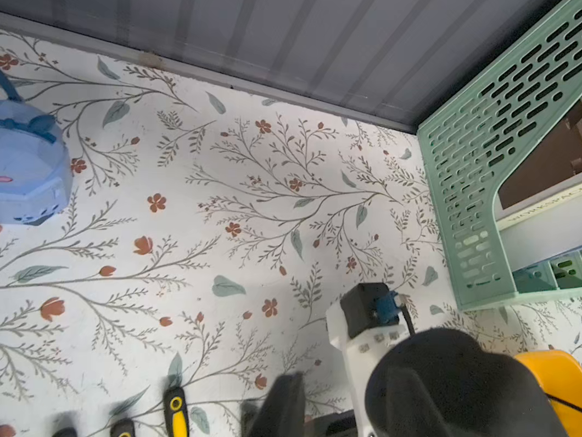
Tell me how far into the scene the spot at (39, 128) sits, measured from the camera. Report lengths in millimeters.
251
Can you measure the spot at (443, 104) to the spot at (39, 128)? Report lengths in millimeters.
449
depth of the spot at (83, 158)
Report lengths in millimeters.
351
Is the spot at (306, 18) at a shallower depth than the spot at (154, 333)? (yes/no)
No
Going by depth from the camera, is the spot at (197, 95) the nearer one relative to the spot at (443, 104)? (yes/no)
Yes
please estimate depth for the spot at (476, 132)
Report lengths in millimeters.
432
